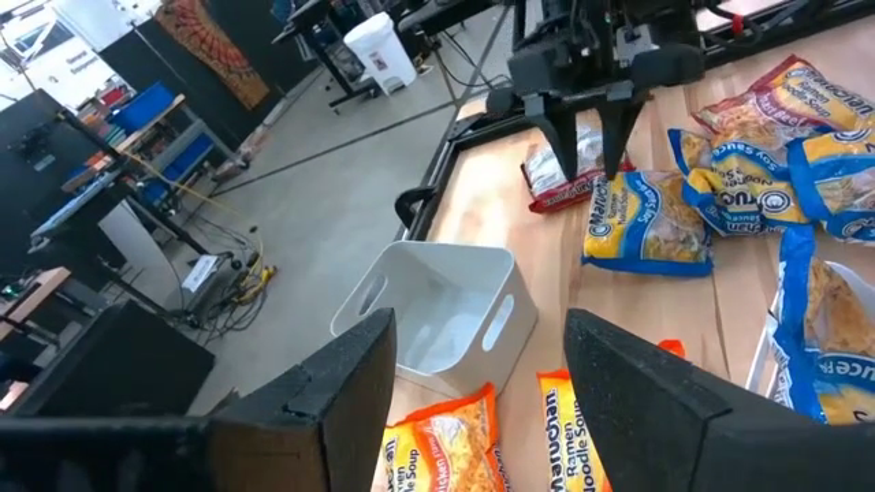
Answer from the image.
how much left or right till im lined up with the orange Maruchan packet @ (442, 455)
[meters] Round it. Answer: left 0.01
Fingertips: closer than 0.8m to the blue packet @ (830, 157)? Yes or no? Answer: yes
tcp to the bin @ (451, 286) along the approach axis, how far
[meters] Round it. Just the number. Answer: 0.40
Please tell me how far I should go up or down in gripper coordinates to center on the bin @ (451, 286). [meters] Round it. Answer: down 0.17
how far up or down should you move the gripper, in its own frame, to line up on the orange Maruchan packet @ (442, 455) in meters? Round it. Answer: down 0.23
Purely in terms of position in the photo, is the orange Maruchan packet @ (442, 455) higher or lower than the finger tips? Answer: lower
